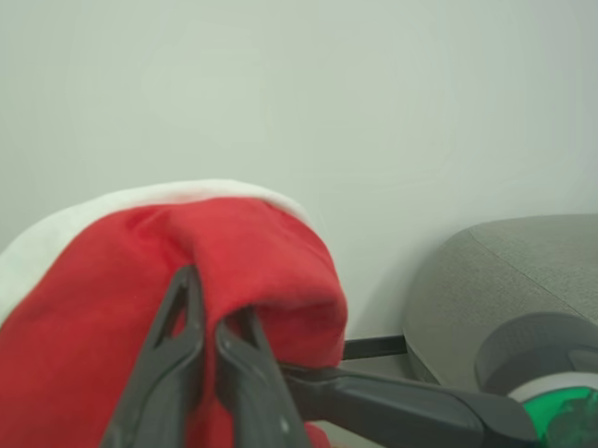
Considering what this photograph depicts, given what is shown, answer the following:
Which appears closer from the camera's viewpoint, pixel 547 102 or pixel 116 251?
pixel 116 251

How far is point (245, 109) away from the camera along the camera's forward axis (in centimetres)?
63.2

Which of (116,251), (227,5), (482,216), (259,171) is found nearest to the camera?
(116,251)

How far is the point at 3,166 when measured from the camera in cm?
54.2

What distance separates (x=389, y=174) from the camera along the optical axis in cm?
75.9

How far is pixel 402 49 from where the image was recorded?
2.205 ft

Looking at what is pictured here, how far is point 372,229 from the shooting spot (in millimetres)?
799

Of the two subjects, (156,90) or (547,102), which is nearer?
(156,90)

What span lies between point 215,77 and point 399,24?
0.827ft

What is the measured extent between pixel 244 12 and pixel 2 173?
376 mm

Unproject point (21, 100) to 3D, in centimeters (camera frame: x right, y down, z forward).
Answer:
(-34.2, -15.9, 52.0)

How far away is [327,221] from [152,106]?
1.088 ft

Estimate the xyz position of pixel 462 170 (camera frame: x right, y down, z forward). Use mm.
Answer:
(257, -83, 803)

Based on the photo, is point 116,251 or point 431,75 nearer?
point 116,251

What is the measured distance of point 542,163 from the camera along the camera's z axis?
85.1 centimetres

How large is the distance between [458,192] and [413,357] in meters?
0.29

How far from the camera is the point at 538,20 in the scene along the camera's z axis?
0.73 meters

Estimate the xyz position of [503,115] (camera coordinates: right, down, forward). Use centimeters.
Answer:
(30.6, -16.4, 78.0)

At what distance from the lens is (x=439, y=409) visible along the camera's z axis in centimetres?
12.3

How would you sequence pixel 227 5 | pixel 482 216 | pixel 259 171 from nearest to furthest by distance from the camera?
pixel 227 5 < pixel 259 171 < pixel 482 216

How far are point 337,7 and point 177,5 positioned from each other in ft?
0.66

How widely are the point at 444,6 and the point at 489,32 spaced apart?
0.09 meters

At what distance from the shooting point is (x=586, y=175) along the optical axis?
2.950 ft
